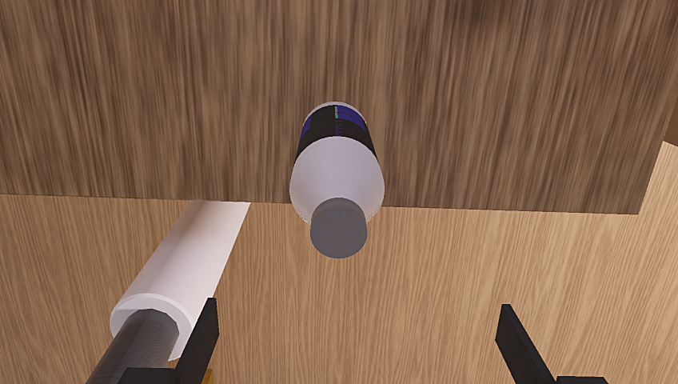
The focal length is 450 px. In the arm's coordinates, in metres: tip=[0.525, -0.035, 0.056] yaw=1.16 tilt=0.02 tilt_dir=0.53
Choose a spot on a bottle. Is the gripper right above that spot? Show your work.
Bottle: at (337, 179)
Going straight down, the gripper lands at: (350, 232)
Offset right in the image ≈ -0.006 m
Offset up in the image ≈ 0.017 m
Image right, in the arm's axes = (cos(yaw), sin(yaw)) = (cos(1.16), sin(1.16)) = (0.399, 0.917)
Image up, in the arm's axes = (-sin(yaw), cos(yaw)) = (-0.917, 0.399)
Move = offset right * image right + offset up * image up = -0.006 * (0.399, 0.917) + 0.017 * (-0.917, 0.399) = (-0.018, 0.001) m
Goal = tip + move = (0.525, -0.035) + (-0.018, 0.001) = (0.507, -0.034) m
Distance to move = sqrt((-0.018)^2 + 0.001^2) = 0.018 m
Lined up (within 0.02 m)? 0.018 < 0.02, so yes
